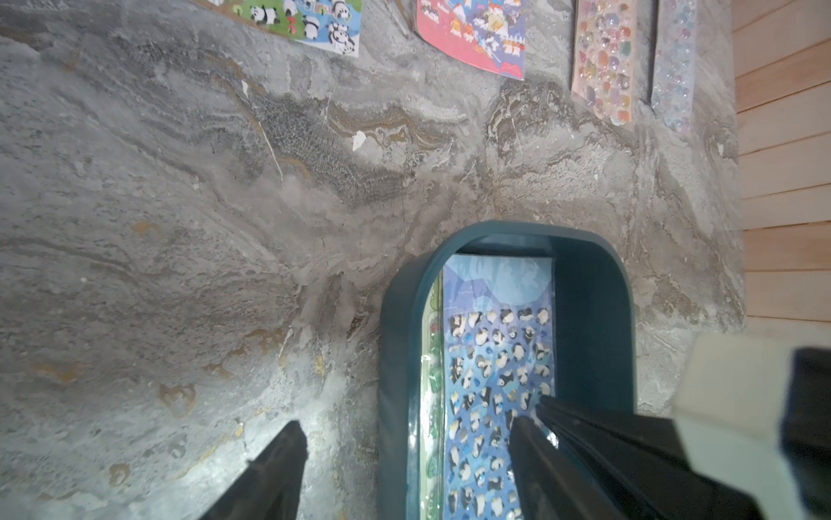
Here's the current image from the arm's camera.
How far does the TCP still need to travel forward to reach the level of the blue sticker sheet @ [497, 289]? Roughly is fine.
4 inches

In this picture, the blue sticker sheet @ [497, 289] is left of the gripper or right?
right

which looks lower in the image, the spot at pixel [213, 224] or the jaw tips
the jaw tips

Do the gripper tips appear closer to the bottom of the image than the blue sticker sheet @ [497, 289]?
yes

